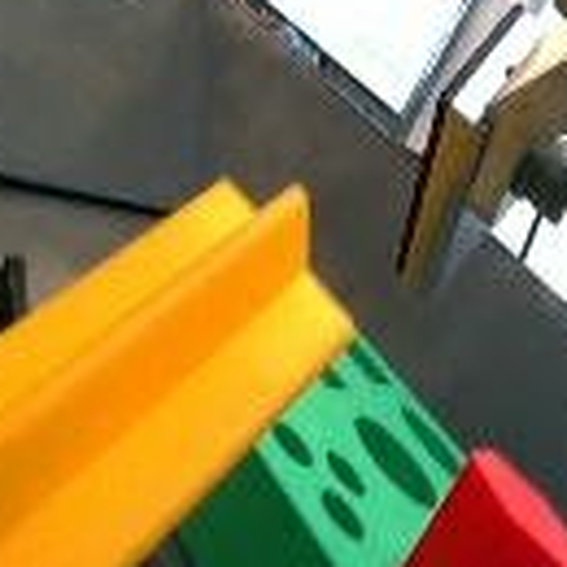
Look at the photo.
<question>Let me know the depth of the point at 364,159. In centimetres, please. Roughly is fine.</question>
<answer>I'd say 62 cm.</answer>
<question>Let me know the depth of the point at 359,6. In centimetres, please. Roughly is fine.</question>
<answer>I'd say 249 cm.</answer>
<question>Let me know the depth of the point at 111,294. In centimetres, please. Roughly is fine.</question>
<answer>I'd say 17 cm.</answer>
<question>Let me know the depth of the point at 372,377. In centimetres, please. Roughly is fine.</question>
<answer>I'd say 47 cm.</answer>
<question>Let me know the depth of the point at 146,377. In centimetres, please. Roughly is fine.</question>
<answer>I'd say 15 cm.</answer>
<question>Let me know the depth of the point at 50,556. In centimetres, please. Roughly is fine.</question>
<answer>I'd say 14 cm.</answer>
